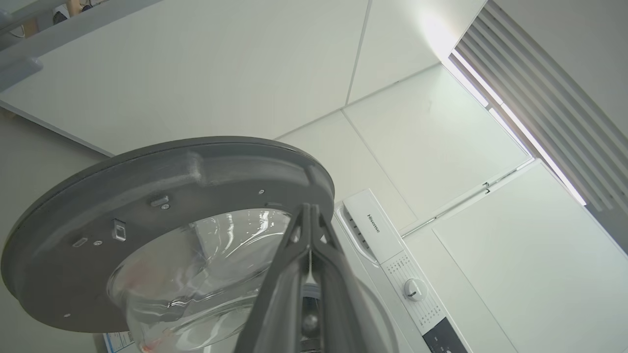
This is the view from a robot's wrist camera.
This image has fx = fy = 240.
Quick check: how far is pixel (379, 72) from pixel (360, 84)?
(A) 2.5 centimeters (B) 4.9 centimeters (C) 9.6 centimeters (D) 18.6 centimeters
C
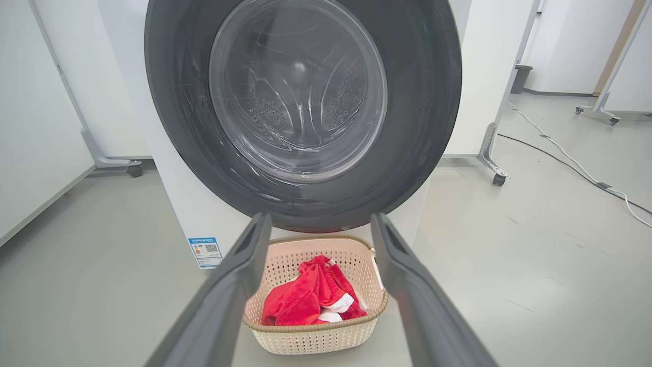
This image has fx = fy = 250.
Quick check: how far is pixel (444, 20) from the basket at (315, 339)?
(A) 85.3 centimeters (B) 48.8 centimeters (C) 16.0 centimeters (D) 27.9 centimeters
B
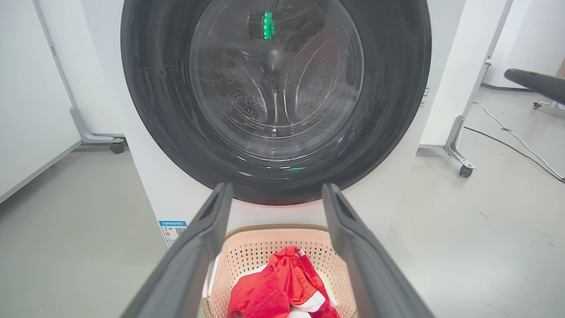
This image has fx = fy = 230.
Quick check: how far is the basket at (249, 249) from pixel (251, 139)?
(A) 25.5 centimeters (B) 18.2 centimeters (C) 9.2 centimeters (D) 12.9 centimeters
A
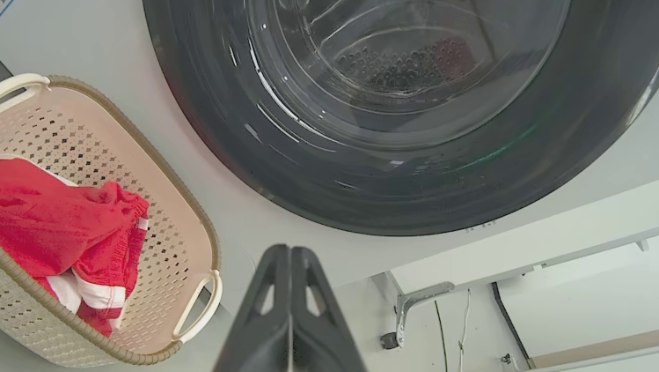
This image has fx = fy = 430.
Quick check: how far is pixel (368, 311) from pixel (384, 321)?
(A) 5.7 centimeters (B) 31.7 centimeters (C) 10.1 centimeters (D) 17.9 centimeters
C
